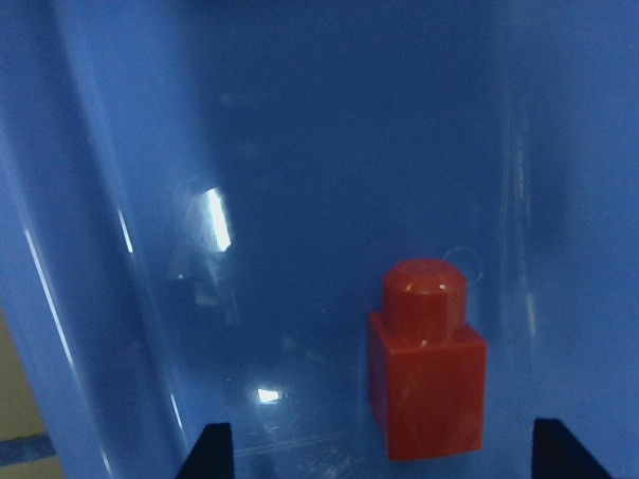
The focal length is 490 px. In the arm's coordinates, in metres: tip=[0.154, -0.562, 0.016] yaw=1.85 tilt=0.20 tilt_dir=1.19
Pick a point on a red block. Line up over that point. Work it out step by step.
Red block: at (428, 365)
Going straight down, the gripper lands at: (379, 431)
Gap right in the image ≈ 0.013 m
Gap up in the image ≈ 0.026 m
Image right, in the arm's axes = (cos(yaw), sin(yaw)) = (cos(1.85), sin(1.85)) = (-0.276, 0.961)
Image up, in the arm's axes = (-sin(yaw), cos(yaw)) = (-0.961, -0.276)
Move = gap right × image right + gap up × image up = 0.013 × (-0.276, 0.961) + 0.026 × (-0.961, -0.276) = (-0.029, 0.005) m
Target = tip + move = (0.154, -0.562) + (-0.029, 0.005) = (0.125, -0.557) m
Distance to move = √((-0.029)² + 0.005²) = 0.029 m
Already lined up (within 0.02 m)? 0.029 ≥ 0.02, so no
